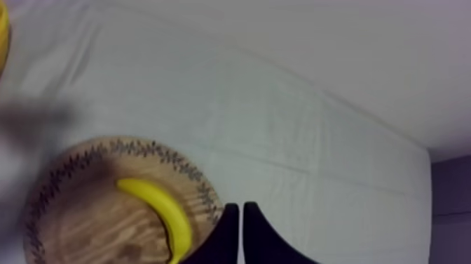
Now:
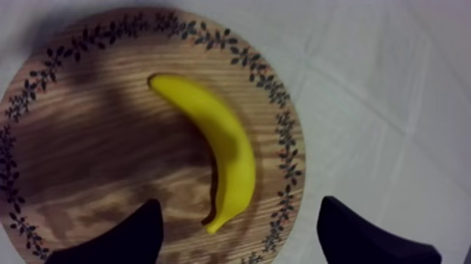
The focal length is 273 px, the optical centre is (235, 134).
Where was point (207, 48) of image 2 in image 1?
[144, 157]
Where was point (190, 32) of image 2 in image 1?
[132, 149]
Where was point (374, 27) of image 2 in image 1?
[262, 103]
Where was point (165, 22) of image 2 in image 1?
[115, 146]
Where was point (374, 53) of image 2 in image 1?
[265, 122]
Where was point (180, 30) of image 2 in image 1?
[126, 149]
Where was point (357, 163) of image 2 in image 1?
[269, 204]
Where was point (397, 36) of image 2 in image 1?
[284, 101]
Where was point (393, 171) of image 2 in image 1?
[305, 201]
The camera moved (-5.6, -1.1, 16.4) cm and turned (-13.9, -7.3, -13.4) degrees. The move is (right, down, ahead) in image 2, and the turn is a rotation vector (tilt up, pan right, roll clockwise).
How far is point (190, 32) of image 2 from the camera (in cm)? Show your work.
Same point in image 1: (132, 149)
Lens distortion: too large to triangulate
Depth by eye: about 24.2 cm
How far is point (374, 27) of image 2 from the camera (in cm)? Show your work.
Same point in image 1: (262, 103)
Lens distortion: too large to triangulate
Depth by eye: about 33.8 cm
